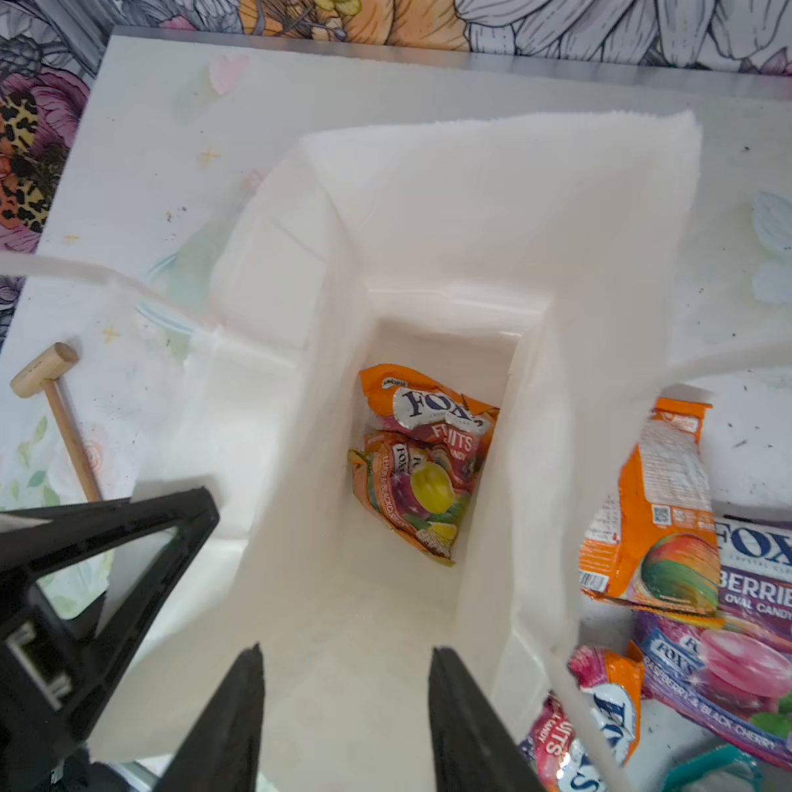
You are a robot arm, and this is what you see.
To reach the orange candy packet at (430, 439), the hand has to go right.
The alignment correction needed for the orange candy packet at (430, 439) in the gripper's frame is 58 mm to the right and 51 mm down.
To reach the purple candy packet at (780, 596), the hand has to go right.
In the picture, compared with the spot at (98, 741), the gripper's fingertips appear higher.
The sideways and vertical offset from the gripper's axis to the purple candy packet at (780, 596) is 289 mm to the right and 139 mm down.
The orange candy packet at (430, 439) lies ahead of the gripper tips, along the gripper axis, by 186 mm.
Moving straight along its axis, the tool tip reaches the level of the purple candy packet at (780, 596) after 146 mm.
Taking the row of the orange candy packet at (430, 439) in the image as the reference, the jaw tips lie below it.
